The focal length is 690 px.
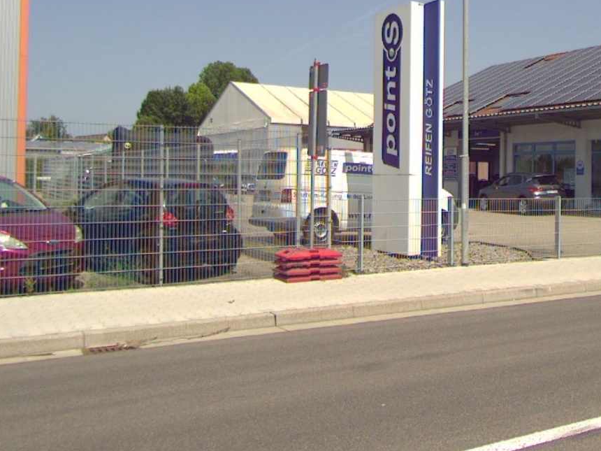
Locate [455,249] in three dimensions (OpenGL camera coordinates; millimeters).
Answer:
(2825, -430, -12408)

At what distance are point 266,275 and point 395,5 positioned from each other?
224 inches

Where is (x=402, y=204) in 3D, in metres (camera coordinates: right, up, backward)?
(1.85, 0.37, -12.27)

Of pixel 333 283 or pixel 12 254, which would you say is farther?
pixel 333 283

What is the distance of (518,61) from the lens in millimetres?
40330

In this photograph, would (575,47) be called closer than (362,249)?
No

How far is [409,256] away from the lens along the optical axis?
11684 mm

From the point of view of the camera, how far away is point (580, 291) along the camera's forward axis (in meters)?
9.17

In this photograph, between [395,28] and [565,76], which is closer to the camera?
[395,28]

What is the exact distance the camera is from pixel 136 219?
9.03 metres

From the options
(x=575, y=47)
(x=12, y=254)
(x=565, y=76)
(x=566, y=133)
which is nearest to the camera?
(x=12, y=254)

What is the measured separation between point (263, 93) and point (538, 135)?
4331 cm

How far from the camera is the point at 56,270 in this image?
29.9 ft

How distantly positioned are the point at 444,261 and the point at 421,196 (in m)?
1.71

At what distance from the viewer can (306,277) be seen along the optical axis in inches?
371

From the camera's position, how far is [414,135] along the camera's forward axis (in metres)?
12.3

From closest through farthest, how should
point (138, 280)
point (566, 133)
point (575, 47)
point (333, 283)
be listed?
point (333, 283) < point (138, 280) < point (566, 133) < point (575, 47)

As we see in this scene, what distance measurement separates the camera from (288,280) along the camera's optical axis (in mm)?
9393

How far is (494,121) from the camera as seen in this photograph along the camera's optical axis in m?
31.0

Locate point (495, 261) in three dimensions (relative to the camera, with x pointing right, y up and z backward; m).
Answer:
(3.20, -0.56, -11.18)

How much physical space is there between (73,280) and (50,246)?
2.86 feet

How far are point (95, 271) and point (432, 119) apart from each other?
606cm

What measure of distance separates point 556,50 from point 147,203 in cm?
3658
